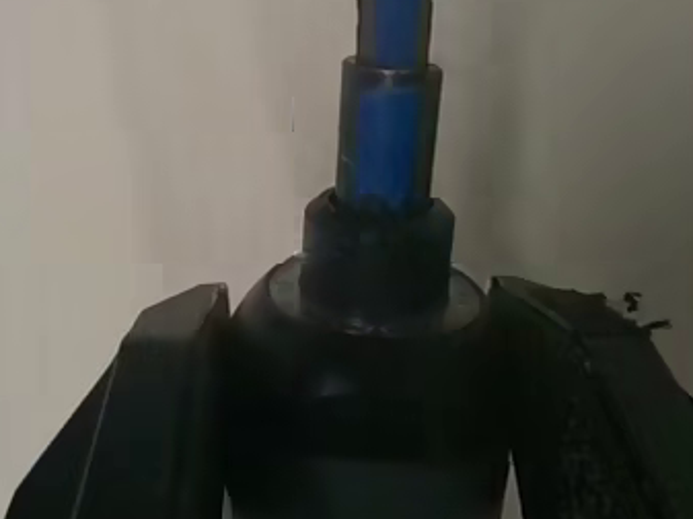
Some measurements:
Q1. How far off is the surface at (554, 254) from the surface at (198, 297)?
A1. The straight-line distance between the surface at (198, 297) and the surface at (554, 254) is 2.3 in.

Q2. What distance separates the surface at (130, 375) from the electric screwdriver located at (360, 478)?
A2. The 3D distance between the surface at (130, 375) and the electric screwdriver located at (360, 478) comes to 1.0 in.

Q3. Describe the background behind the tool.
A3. A plain, pale grey-beige surface

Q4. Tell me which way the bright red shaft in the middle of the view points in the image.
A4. The shaft in the middle is blue and dark, not bright red, and it points towards the top of the image.

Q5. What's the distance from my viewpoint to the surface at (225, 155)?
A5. The surface at (225, 155) lies at roughly 6.0 in from the camera.

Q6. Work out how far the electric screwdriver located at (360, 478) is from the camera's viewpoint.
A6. The electric screwdriver located at (360, 478) sits 3.2 in from the camera.

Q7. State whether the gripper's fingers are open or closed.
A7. Open, with the fingers apart on either side of the tool

